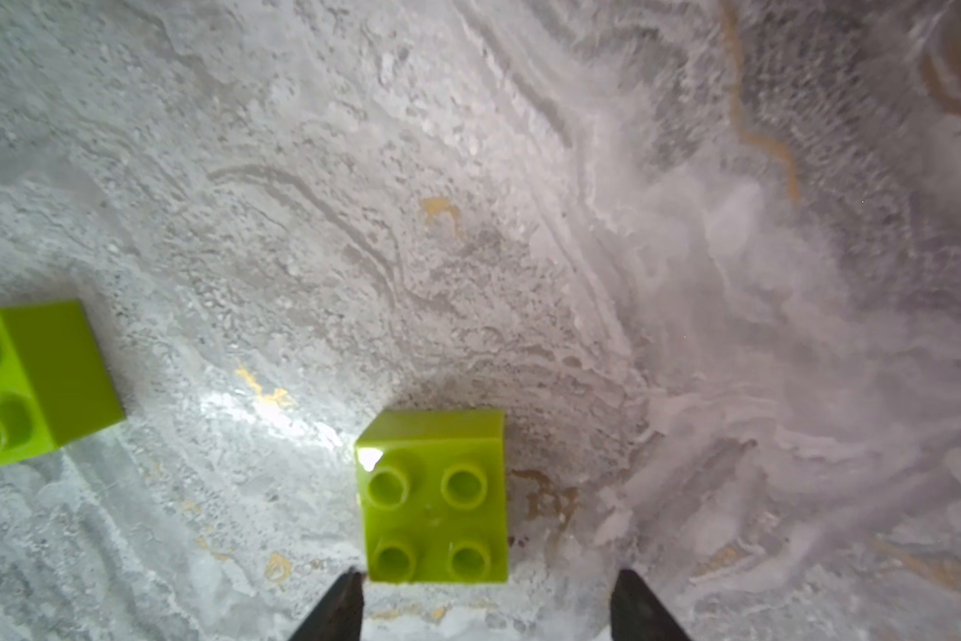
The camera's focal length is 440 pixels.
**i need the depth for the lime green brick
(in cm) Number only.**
9.4

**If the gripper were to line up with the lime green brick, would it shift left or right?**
left

